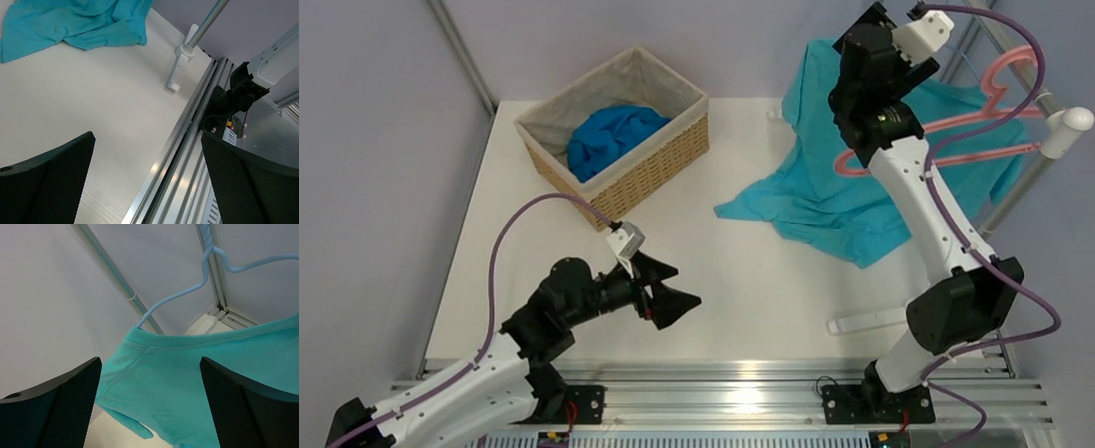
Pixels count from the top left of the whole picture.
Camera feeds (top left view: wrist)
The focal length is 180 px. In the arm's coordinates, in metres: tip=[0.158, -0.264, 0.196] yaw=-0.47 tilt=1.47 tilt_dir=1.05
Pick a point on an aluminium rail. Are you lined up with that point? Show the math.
Aluminium rail: pixel (186, 140)
Spot straight below the gripper: (96, 183)
Offset right in the picture ≈ 0.189 m
Offset up in the picture ≈ 0.117 m
Picture right, in the arm's axes = (cos(yaw), sin(yaw)) = (cos(-0.47), sin(-0.47)) = (0.892, -0.453)
Picture up, in the arm's axes = (-sin(yaw), cos(yaw)) = (0.453, 0.892)
Move = offset right * picture right + offset up * picture up = 0.189 * (0.892, -0.453) + 0.117 * (0.453, 0.892) = (0.222, 0.019) m
New position = tip + move = (0.158, -0.264) + (0.222, 0.019) = (0.380, -0.245) m
Length of the move = sqrt(0.222^2 + 0.019^2) = 0.223 m
Lined up (within 0.02 m)? 0.223 >= 0.02, so no
